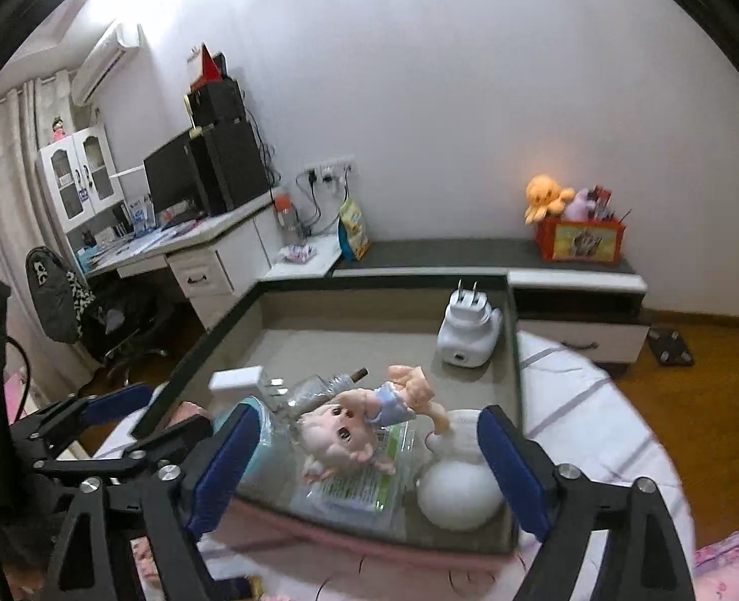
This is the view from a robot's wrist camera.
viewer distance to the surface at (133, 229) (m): 1.720
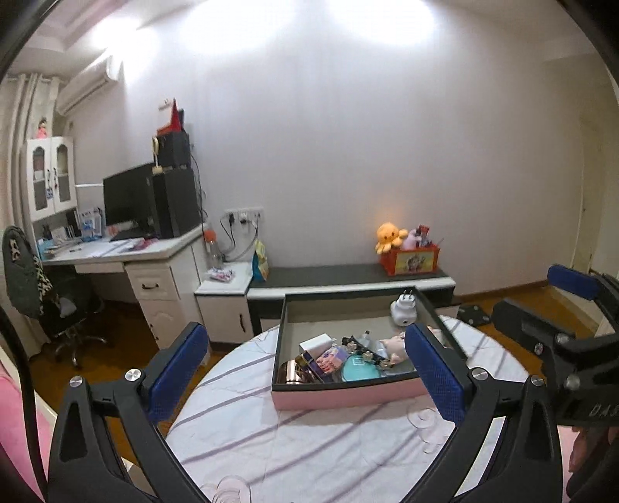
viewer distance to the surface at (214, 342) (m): 1.254
